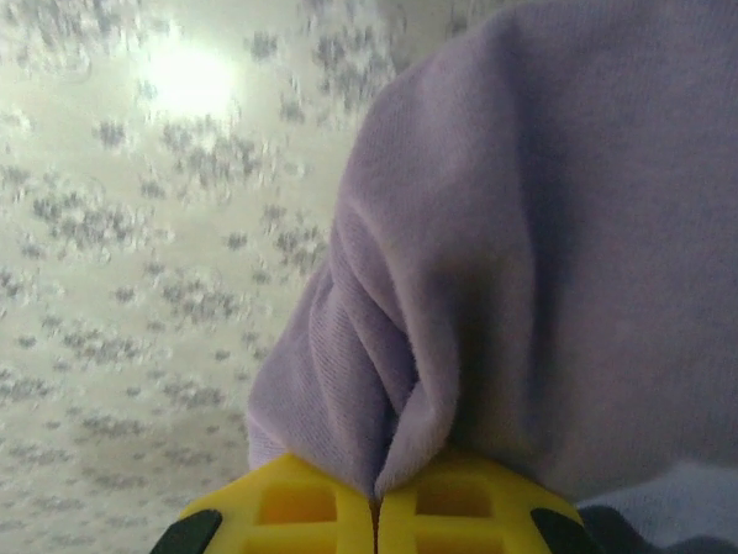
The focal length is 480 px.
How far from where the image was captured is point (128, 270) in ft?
0.964

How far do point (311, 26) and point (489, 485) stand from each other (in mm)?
200

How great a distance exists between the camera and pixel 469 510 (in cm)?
7.2

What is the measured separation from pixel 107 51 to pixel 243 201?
0.094 m

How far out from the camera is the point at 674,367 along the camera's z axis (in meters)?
0.086

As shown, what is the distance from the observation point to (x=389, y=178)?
3.27 inches

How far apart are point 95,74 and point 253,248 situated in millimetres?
121

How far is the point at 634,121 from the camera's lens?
85mm

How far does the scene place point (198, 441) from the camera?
45.4cm

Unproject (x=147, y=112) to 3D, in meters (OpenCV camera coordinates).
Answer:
(-0.104, -0.077, 0.225)

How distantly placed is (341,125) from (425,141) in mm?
169

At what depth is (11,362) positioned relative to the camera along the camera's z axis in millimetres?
342

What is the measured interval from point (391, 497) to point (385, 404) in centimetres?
1.4

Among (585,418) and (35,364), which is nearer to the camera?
(585,418)

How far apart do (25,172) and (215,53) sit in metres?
0.118

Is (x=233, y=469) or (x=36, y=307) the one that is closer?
(x=36, y=307)

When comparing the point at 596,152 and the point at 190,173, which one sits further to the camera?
the point at 190,173

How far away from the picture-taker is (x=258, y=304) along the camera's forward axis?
1.076ft

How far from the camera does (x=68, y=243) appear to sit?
0.274 m

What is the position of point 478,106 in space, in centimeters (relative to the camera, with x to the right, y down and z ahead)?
(1.8, -2.9, 8.0)

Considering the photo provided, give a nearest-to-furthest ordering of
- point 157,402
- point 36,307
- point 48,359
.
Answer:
point 36,307
point 48,359
point 157,402

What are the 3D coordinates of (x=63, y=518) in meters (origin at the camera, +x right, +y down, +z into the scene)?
(-0.347, 0.275, 0.544)

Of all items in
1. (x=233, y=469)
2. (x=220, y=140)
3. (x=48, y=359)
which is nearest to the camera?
(x=220, y=140)
